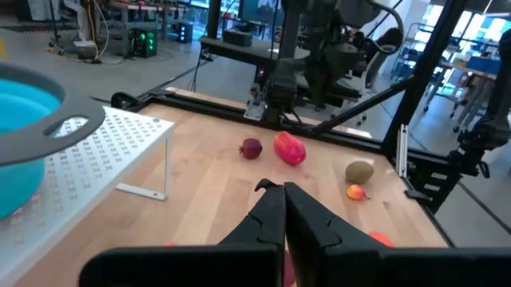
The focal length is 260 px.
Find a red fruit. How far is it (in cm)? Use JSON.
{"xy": [251, 148], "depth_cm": 58.7}
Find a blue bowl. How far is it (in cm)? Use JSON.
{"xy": [27, 103], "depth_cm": 22.6}
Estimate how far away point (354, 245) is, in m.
0.058
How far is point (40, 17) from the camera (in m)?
4.490
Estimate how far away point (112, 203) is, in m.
0.397
